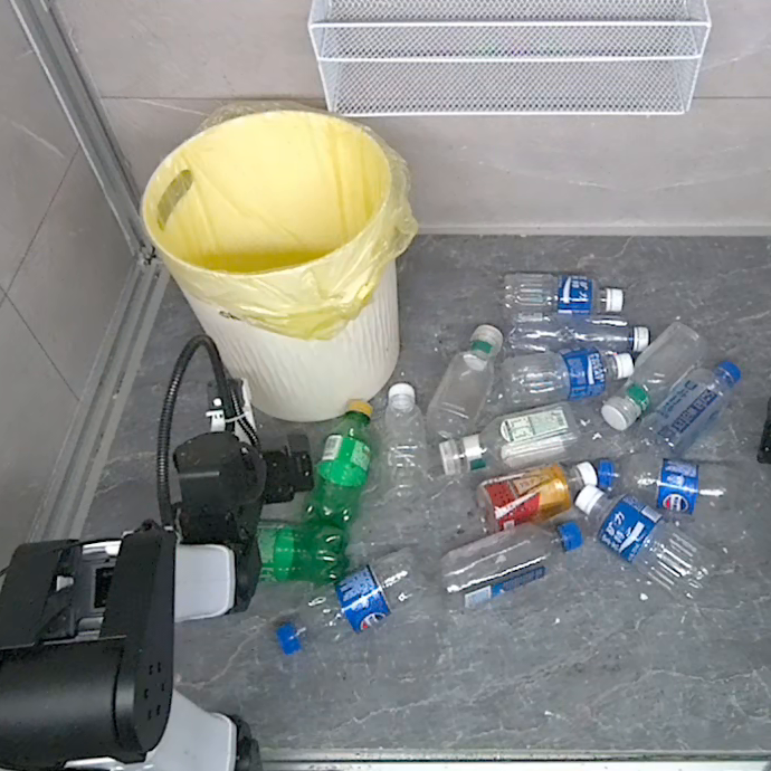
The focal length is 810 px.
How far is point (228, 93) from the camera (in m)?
1.08
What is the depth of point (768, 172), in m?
1.19
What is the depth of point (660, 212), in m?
1.24
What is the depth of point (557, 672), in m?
0.84
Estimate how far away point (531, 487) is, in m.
0.90
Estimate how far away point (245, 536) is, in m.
0.77
